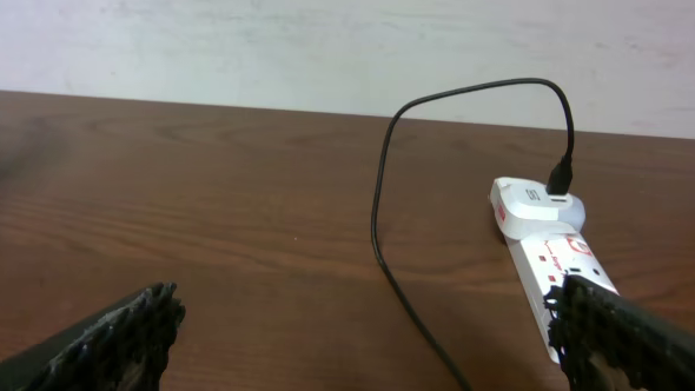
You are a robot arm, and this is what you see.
Question: how far is the white power strip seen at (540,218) in front of gripper along the direction its pointing
Answer in a sentence.
Answer: Along the tool axis, the white power strip sits beyond the tool tip by 20.5 cm.

Question: Is the target, the white power strip, left or right of where the fingers are? Answer in a sentence.
Answer: In the photo, the white power strip is found to the right of the gripper.

